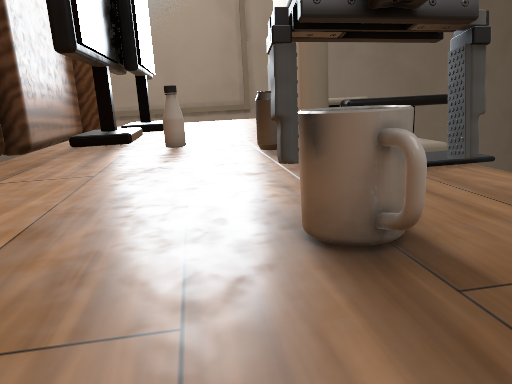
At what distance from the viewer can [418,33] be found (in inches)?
10.65

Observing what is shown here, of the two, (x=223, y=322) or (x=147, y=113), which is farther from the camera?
(x=147, y=113)

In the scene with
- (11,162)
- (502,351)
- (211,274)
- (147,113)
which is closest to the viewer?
(502,351)

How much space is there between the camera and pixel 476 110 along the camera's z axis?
25.2cm

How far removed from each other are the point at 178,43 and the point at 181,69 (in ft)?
0.630

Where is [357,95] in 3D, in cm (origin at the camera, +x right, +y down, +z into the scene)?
(86.7, -82.4, 330.3)

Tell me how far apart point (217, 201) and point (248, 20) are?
2.953 meters

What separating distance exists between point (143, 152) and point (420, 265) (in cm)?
71.2

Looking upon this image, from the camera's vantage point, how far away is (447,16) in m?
0.234

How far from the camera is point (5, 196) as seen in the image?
18.75 inches

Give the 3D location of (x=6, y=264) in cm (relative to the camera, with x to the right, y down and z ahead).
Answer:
(-17.0, 5.0, 26.4)

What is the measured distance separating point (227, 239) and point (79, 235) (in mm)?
126

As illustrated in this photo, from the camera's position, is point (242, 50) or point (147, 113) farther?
point (242, 50)

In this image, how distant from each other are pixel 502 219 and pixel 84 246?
0.322 meters

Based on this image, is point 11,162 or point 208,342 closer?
point 208,342

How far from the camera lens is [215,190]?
0.450m

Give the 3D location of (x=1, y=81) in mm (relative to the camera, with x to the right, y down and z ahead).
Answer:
(-777, -337, 1181)

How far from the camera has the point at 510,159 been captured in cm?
368.8

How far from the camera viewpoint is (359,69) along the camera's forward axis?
325.6 centimetres

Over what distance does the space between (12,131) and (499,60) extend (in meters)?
3.812

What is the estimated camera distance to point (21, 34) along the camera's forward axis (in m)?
1.256

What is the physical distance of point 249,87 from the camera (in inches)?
123.67

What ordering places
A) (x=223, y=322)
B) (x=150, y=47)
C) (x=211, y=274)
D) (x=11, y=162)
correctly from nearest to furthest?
(x=223, y=322), (x=211, y=274), (x=11, y=162), (x=150, y=47)
